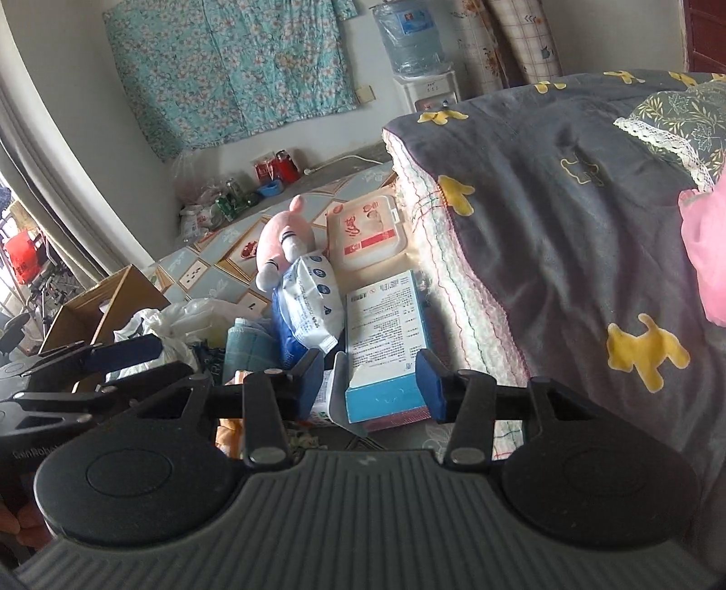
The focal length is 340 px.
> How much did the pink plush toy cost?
can't tell from the photo
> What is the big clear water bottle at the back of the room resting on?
a white water dispenser
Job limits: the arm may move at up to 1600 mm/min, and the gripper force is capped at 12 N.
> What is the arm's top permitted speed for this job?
The arm may move at up to 1600 mm/min.
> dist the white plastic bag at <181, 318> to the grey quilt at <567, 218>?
18.0 inches
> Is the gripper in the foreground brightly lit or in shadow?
The gripper is dark and mostly in shadow.
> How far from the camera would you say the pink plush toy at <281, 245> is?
16.0 inches
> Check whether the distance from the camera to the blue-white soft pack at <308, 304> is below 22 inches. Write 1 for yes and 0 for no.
1
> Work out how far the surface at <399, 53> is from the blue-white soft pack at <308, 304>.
56.5 inches
